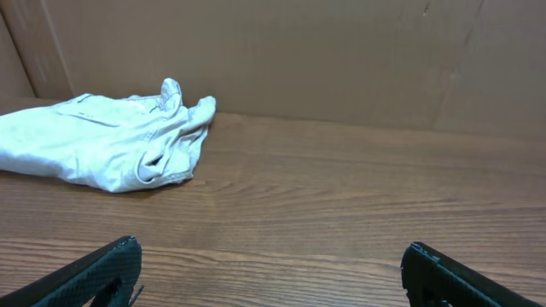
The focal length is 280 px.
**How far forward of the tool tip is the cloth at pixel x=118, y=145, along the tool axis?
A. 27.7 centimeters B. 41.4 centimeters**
A

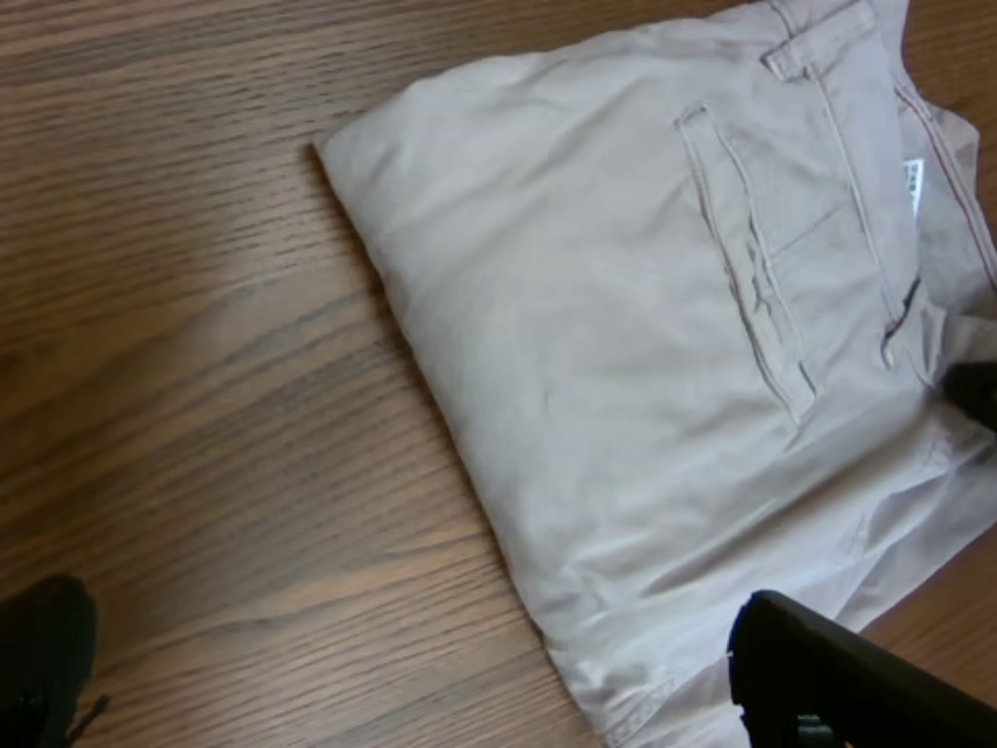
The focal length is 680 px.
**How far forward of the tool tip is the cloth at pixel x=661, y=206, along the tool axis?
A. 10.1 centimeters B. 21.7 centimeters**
B

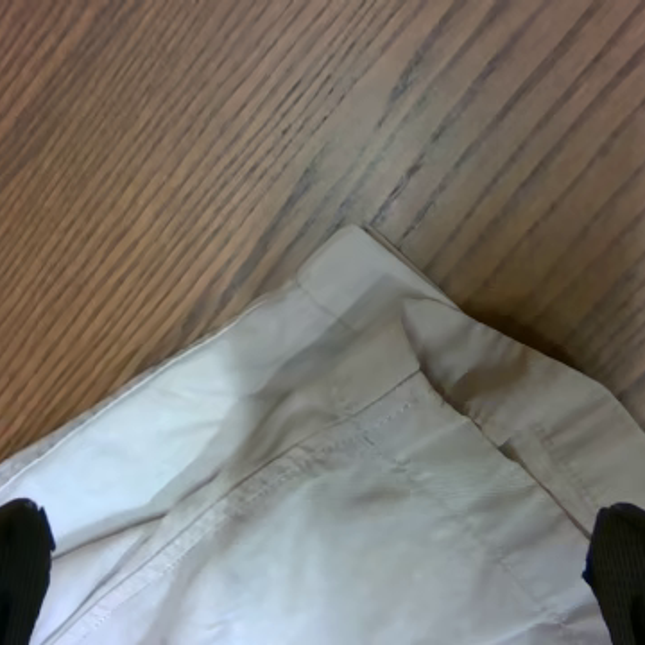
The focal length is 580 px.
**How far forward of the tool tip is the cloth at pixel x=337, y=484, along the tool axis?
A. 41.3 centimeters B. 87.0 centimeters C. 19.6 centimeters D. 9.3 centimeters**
D

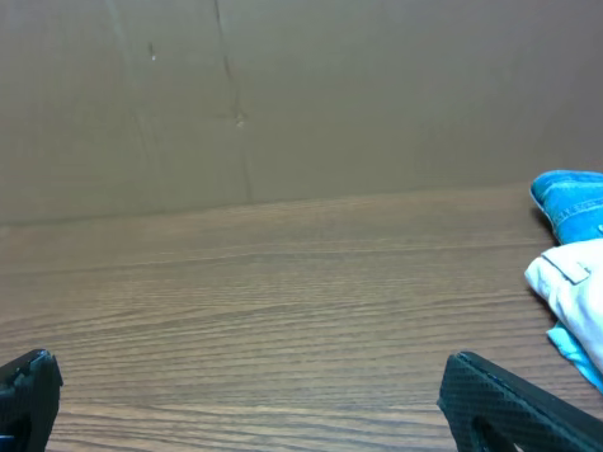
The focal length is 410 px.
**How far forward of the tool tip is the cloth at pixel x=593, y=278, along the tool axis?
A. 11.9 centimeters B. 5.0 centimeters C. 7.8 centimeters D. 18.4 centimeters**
D

